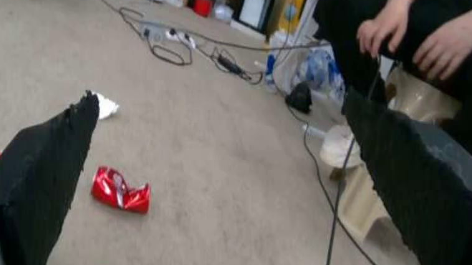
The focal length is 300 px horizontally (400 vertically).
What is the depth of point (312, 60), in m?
2.439
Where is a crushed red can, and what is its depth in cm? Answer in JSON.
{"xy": [110, 190], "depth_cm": 65.2}
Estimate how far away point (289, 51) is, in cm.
202.5
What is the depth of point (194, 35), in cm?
240.7
